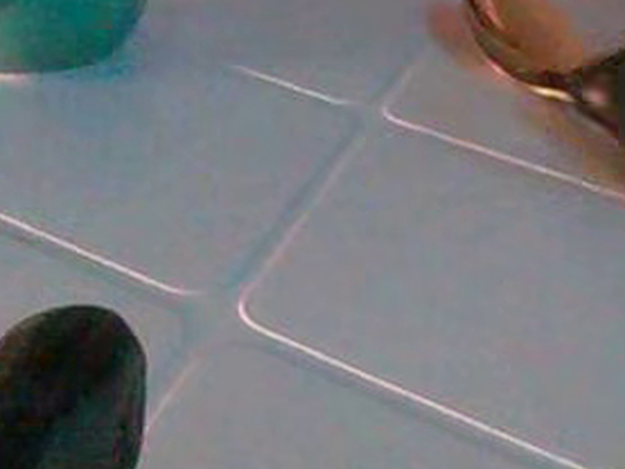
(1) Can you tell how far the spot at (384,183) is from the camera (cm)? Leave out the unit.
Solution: 23.6
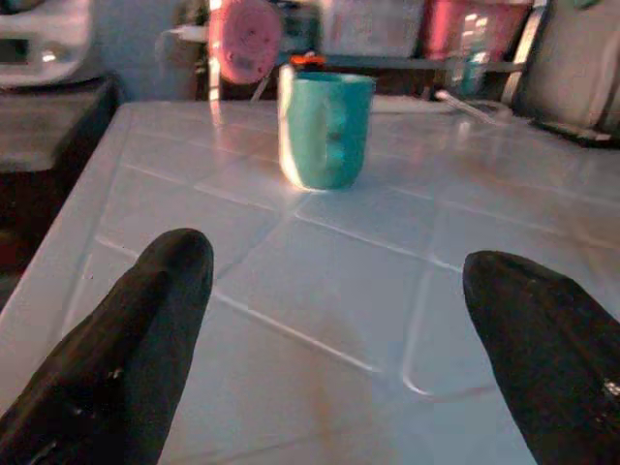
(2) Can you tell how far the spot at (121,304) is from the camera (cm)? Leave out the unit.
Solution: 6.7
